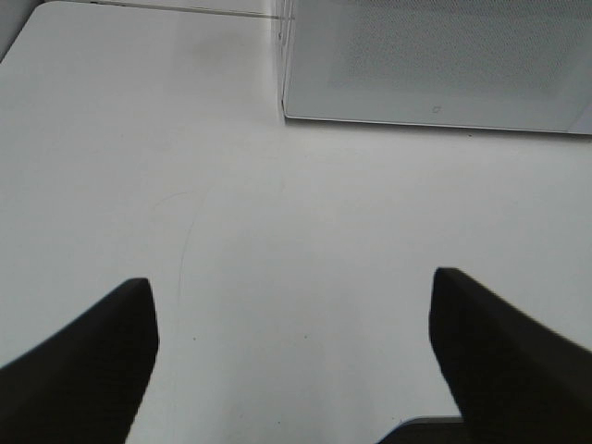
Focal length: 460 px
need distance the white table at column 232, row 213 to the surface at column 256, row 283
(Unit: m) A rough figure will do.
0.08
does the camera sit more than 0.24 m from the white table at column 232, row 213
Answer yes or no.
yes
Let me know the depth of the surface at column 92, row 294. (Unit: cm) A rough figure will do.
38
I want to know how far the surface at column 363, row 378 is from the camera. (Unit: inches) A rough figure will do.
14
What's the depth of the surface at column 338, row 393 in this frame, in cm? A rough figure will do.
34
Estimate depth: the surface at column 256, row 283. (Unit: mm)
399
